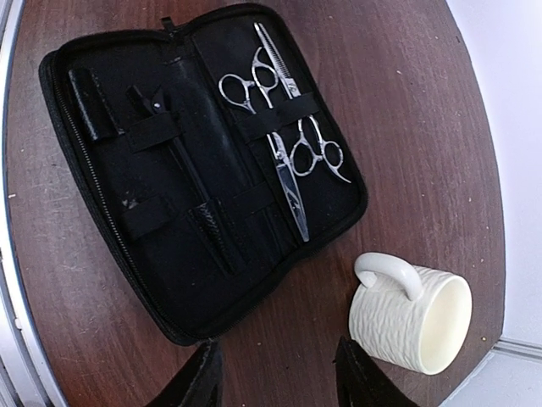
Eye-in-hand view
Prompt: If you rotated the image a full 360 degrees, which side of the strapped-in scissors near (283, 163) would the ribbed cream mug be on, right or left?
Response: right

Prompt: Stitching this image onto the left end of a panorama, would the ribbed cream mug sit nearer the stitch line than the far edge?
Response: yes

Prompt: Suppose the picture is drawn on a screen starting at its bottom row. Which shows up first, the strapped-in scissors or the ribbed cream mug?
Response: the ribbed cream mug

